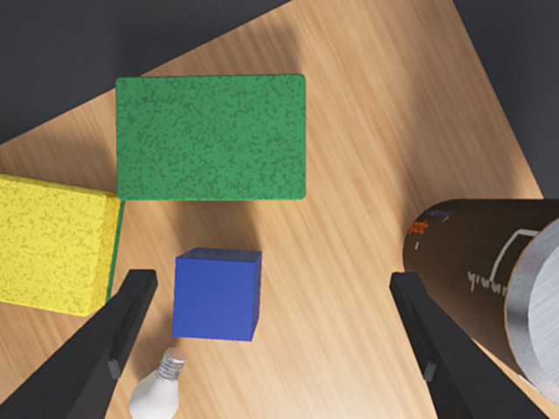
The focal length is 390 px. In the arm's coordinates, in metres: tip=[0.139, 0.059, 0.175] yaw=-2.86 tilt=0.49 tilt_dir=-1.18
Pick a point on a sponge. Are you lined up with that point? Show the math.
Sponge: pixel (210, 137)
Going straight down, the gripper lands at: (284, 242)
Gap right in the picture ≈ -0.039 m
Gap up in the picture ≈ 0.058 m
Picture right, in the arm's axes = (cos(yaw), sin(yaw)) = (cos(-2.86), sin(-2.86)) = (-0.961, -0.278)
Picture up, in the arm's axes = (-sin(yaw), cos(yaw)) = (0.278, -0.961)
Move = gap right × picture right + gap up × picture up = -0.039 × (-0.961, -0.278) + 0.058 × (0.278, -0.961) = (0.054, -0.045) m
Goal = tip + move = (0.139, 0.059) + (0.054, -0.045) = (0.193, 0.014) m
Length of the move = √(0.054² + (-0.045)²) = 0.070 m
Lined up (within 0.02 m)? 0.070 ≥ 0.02, so no
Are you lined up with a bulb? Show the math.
Bulb: pixel (159, 388)
Going straight down, the gripper lands at: (284, 242)
Gap right in the picture ≈ -0.067 m
Gap up in the picture ≈ -0.082 m
Picture right, in the arm's axes = (cos(yaw), sin(yaw)) = (cos(-2.86), sin(-2.86)) = (-0.961, -0.278)
Picture up, in the arm's axes = (-sin(yaw), cos(yaw)) = (0.278, -0.961)
Move = gap right × picture right + gap up × picture up = -0.067 × (-0.961, -0.278) + (-0.082) × (0.278, -0.961) = (0.042, 0.097) m
Goal = tip + move = (0.139, 0.059) + (0.042, 0.097) = (0.181, 0.156) m
Length of the move = √(0.042² + 0.097²) = 0.106 m
Lined up (within 0.02 m)? 0.106 ≥ 0.02, so no
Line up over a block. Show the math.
Block: pixel (217, 294)
Going straight down, the gripper lands at: (284, 242)
Gap right in the picture ≈ -0.032 m
Gap up in the picture ≈ -0.023 m
Picture right, in the arm's axes = (cos(yaw), sin(yaw)) = (cos(-2.86), sin(-2.86)) = (-0.961, -0.278)
Picture up, in the arm's axes = (-sin(yaw), cos(yaw)) = (0.278, -0.961)
Move = gap right × picture right + gap up × picture up = -0.032 × (-0.961, -0.278) + (-0.023) × (0.278, -0.961) = (0.024, 0.031) m
Goal = tip + move = (0.139, 0.059) + (0.024, 0.031) = (0.163, 0.090) m
Length of the move = √(0.024² + 0.031²) = 0.039 m
Lined up already (within 0.02 m)? 0.039 ≥ 0.02, so no
